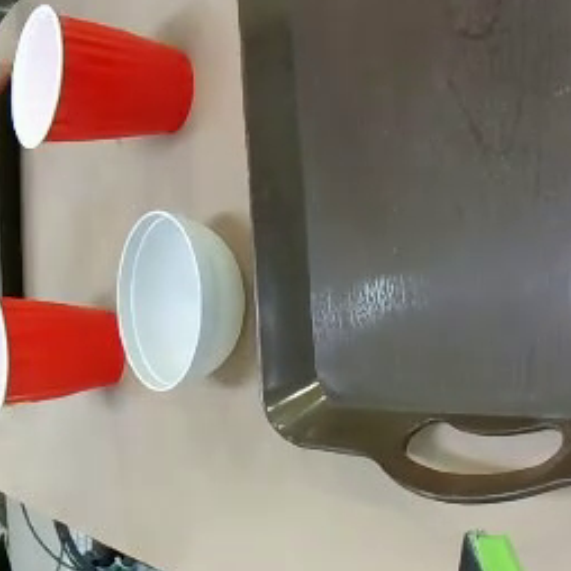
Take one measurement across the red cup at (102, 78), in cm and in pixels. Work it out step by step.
Actual size ≈ 7.6 cm
Edge pixels: (102, 25), (102, 138)
Size in the image = 138 − 25 = 113 px
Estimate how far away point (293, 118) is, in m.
0.448
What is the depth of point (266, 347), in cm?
44.6
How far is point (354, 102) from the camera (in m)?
0.407
